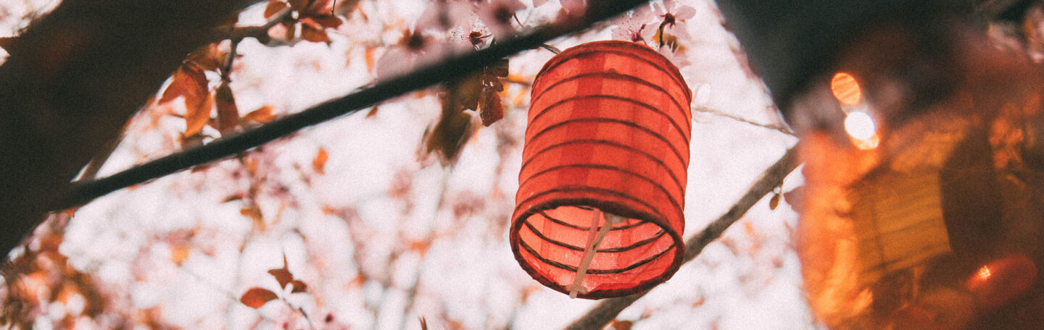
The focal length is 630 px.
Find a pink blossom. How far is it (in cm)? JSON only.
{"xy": [407, 55], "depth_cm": 30.3}
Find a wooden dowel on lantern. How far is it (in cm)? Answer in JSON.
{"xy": [592, 249], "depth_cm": 26.0}
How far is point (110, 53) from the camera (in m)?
0.184
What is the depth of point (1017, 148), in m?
0.239
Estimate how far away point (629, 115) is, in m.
0.252
